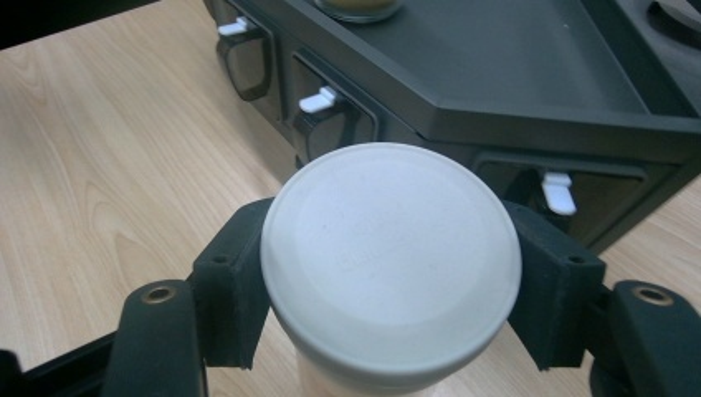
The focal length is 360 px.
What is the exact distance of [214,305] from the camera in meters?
0.070

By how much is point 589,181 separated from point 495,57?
0.131 metres

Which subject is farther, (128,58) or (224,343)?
(128,58)

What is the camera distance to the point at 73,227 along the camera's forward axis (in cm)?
32.7

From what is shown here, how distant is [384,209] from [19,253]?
37.3cm

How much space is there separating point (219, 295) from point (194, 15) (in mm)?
615

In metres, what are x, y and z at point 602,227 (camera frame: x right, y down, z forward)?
(0.144, 0.016, 0.204)

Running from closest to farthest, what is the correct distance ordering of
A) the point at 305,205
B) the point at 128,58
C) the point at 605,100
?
the point at 305,205
the point at 605,100
the point at 128,58

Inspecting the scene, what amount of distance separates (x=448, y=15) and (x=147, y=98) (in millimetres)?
357

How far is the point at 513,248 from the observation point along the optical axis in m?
0.081

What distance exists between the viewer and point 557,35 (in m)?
0.288

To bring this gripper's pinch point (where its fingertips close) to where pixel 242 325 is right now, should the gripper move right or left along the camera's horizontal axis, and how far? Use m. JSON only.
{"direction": "left", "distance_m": 0.031}

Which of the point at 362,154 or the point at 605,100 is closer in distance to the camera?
the point at 362,154

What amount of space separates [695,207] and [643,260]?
9.7 cm

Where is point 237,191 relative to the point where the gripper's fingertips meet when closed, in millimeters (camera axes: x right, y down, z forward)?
(-120, -15, 243)

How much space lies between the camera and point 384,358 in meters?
0.067

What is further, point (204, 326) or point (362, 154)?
point (362, 154)

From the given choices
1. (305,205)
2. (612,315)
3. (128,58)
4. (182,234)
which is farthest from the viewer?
(128,58)

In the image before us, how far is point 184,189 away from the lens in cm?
35.5

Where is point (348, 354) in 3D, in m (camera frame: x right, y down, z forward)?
(0.000, 0.029, 0.068)

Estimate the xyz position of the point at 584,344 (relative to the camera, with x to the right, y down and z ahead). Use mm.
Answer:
(48, 30, 73)

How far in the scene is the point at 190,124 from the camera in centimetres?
40.9

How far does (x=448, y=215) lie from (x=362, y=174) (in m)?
0.024

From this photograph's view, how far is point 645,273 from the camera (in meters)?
0.312

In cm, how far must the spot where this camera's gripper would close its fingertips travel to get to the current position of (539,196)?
11.3

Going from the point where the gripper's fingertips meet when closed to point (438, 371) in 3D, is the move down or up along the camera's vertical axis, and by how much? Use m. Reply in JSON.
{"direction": "down", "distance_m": 0.025}

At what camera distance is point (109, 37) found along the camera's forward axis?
1.697 ft
